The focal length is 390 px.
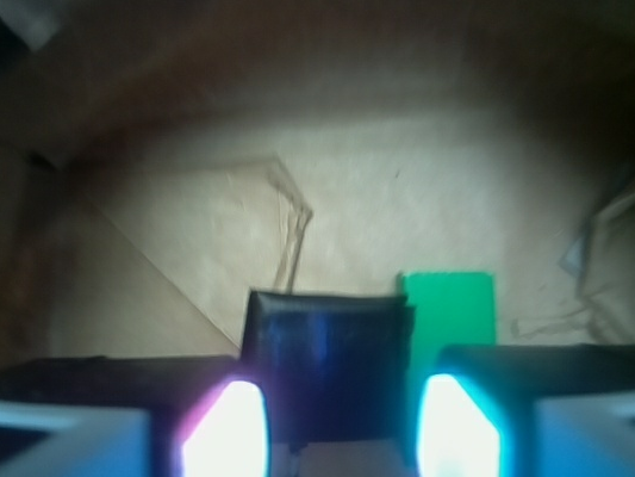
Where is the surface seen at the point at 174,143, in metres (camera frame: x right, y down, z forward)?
(-0.055, -0.036, 0.150)

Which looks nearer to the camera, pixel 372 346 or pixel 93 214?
pixel 372 346

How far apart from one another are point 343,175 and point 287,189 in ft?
0.07

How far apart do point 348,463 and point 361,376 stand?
0.03 m

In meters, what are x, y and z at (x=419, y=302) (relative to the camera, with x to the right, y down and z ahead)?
(0.031, 0.019, 0.118)

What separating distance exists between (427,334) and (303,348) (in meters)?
0.04

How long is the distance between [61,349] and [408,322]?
4.99 inches

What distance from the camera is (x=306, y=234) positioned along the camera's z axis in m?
0.14

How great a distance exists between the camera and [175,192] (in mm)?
148

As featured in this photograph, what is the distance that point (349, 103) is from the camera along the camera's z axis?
5.60 inches

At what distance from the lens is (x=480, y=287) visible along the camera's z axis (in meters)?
0.12

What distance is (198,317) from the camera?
139mm

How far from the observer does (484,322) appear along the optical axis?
11.8 cm

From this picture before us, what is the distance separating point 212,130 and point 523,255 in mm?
121

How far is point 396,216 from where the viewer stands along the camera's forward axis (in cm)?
13.8

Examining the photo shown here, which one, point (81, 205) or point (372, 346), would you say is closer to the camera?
point (372, 346)

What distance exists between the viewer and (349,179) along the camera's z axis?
0.467 feet

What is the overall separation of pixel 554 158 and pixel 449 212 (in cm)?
4.2

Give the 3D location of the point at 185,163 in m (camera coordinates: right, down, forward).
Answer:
(-0.050, -0.028, 0.149)

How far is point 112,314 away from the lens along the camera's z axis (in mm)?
142
